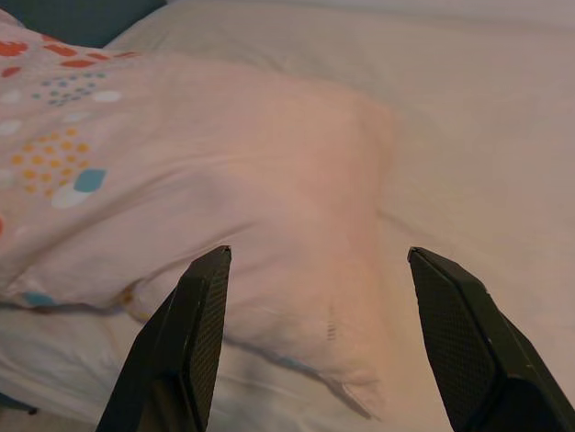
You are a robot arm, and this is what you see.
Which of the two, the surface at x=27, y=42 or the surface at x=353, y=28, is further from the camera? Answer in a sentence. The surface at x=353, y=28 is farther.
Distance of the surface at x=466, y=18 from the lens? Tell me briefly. Maybe 812 millimeters.
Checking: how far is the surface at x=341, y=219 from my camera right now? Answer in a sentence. It's about 310 millimeters away.
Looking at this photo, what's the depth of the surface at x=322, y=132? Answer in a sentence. I'd say 342 millimeters.
